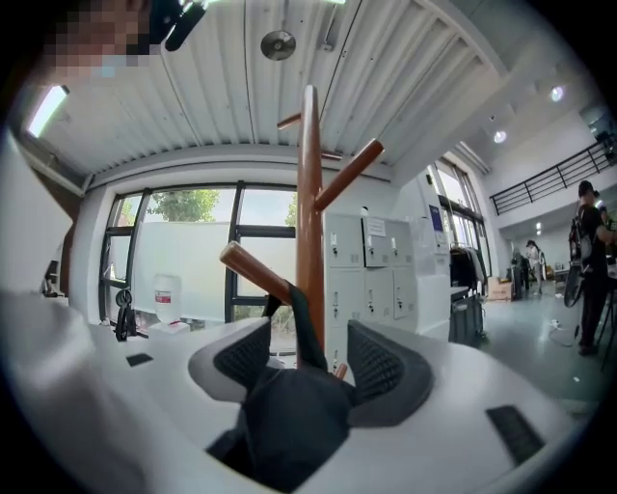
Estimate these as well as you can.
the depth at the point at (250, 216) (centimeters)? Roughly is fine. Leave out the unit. 178
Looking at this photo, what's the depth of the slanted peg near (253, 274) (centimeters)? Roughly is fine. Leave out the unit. 10
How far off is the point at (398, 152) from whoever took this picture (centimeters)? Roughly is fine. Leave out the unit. 162
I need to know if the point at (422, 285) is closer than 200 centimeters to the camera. yes
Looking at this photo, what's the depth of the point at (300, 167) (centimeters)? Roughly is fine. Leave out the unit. 18
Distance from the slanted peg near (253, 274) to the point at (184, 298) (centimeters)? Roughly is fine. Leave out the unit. 209
